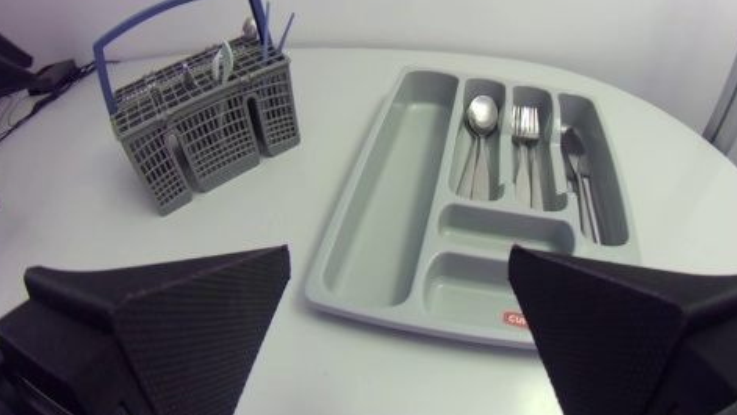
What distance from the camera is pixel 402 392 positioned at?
24.6cm

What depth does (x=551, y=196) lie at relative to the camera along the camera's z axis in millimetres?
349

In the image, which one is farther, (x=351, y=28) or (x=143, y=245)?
(x=351, y=28)

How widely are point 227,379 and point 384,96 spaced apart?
51.3cm

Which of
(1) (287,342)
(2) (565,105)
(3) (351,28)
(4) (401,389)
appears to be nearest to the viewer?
(4) (401,389)

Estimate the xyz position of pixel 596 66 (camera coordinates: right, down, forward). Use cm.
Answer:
(48.6, -29.1, 60.2)

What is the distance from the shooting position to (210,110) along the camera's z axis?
0.35m

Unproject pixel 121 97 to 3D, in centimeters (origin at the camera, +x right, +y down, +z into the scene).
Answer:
(-31.7, -12.4, 35.4)

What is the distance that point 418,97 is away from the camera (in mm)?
496

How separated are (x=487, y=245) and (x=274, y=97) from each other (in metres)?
0.28

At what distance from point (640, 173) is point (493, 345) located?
0.33 m

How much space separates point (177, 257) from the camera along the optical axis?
0.34 metres

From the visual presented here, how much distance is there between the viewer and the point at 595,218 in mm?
333

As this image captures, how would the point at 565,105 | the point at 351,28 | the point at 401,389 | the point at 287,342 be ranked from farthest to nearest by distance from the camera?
1. the point at 351,28
2. the point at 565,105
3. the point at 287,342
4. the point at 401,389

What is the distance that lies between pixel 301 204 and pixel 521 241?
0.763 ft

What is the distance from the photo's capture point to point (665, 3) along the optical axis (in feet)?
1.46

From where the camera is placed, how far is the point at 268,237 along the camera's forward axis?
358mm

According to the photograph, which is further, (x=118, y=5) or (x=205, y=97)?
(x=118, y=5)

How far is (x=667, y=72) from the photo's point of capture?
55.5cm

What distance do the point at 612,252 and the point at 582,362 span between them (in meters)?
0.26

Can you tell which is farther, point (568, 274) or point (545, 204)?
point (545, 204)

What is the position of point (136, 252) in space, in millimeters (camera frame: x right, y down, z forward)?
(-266, 60, 345)

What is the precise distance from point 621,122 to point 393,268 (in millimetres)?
455
